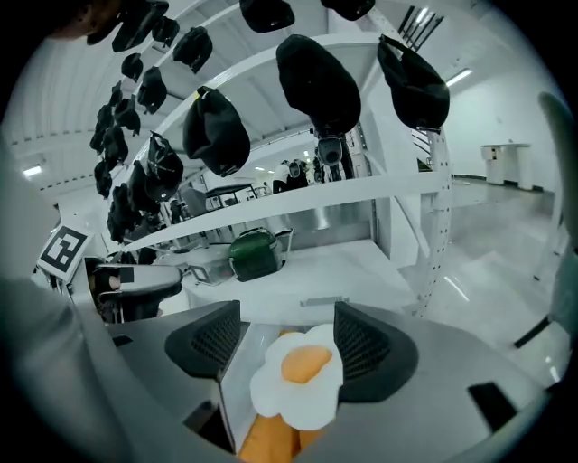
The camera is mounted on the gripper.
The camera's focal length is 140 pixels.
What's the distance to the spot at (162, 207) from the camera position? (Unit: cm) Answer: Approx. 117.5 cm.
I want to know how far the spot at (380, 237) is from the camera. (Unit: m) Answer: Approx. 0.789 m.
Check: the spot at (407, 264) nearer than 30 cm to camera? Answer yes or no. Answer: No.
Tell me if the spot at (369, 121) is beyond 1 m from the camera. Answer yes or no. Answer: No.
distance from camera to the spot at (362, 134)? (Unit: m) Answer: Approx. 0.646 m.
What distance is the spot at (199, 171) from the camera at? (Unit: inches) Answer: Approx. 37.2 in.
